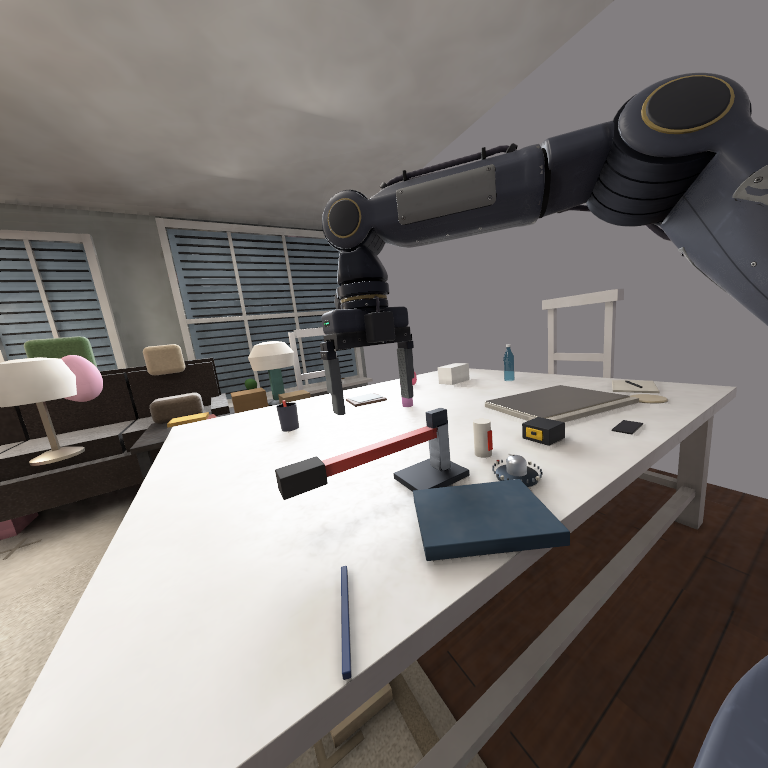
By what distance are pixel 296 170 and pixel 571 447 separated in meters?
3.671

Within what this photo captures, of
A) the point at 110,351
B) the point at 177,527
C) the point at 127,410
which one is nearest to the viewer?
the point at 177,527

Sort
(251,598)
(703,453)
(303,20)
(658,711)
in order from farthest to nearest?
(303,20) > (703,453) > (658,711) > (251,598)

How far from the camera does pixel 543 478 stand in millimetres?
787

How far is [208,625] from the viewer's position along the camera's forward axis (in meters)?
0.472

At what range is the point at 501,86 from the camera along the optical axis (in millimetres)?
2279

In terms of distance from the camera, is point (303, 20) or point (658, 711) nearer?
point (658, 711)

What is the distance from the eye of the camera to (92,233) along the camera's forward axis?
346.6 centimetres

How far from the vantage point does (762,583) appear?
117.5 cm

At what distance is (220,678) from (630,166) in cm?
76.0

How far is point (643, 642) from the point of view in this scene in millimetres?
1016

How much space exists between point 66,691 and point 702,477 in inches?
90.04

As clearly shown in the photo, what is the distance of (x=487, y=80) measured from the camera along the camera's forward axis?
2.207 meters

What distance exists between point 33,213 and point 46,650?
14.552 feet

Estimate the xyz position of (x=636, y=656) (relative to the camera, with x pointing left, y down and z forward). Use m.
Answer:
(-0.867, 0.935, 0.978)

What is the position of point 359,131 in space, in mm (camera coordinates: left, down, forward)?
(224, -2309, 2606)

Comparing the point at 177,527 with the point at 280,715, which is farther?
the point at 177,527

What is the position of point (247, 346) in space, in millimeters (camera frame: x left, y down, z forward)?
(2069, -568, 4320)

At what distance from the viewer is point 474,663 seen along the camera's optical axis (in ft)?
3.313

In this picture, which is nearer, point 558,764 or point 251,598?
point 251,598

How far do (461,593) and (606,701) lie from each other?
3.025 ft

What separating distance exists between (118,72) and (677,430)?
3.579 metres

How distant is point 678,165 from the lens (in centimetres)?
23.6
